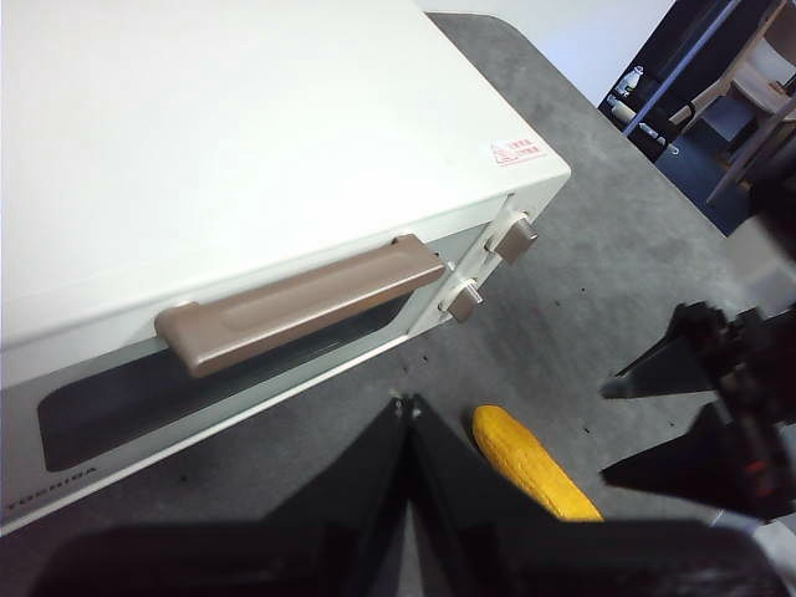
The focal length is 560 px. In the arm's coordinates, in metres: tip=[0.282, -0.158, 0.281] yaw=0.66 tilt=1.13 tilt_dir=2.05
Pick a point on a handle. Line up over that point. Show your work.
Handle: at (214, 336)
Going straight down, the gripper lands at: (331, 518)
Error right in the picture ≈ -0.050 m
Error up in the picture ≈ 0.063 m
Picture right, in the arm's axes = (cos(yaw), sin(yaw)) = (cos(0.66), sin(0.66)) = (0.790, 0.613)
Picture up, in the arm's axes = (-sin(yaw), cos(yaw)) = (-0.613, 0.790)
Move = error right · picture right + error up · picture up = -0.050 · (0.790, 0.613) + 0.063 · (-0.613, 0.790) = (-0.078, 0.019) m
Goal = tip + move = (0.282, -0.158) + (-0.078, 0.019) = (0.204, -0.139) m
Distance to move = √((-0.078)² + 0.019²) = 0.080 m
Lined up already (within 0.02 m)? 0.080 ≥ 0.02, so no
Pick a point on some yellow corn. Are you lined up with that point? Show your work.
Yellow corn: at (510, 447)
Going straight down, the gripper lands at: (331, 518)
Error right in the picture ≈ 0.174 m
Error up in the picture ≈ 0.138 m
Picture right, in the arm's axes = (cos(yaw), sin(yaw)) = (cos(0.66), sin(0.66)) = (0.790, 0.613)
Picture up, in the arm's axes = (-sin(yaw), cos(yaw)) = (-0.613, 0.790)
Move = error right · picture right + error up · picture up = 0.174 · (0.790, 0.613) + 0.138 · (-0.613, 0.790) = (0.053, 0.216) m
Goal = tip + move = (0.282, -0.158) + (0.053, 0.216) = (0.335, 0.058) m
Distance to move = √(0.053² + 0.216²) = 0.222 m
Lined up (within 0.02 m)? 0.222 ≥ 0.02, so no
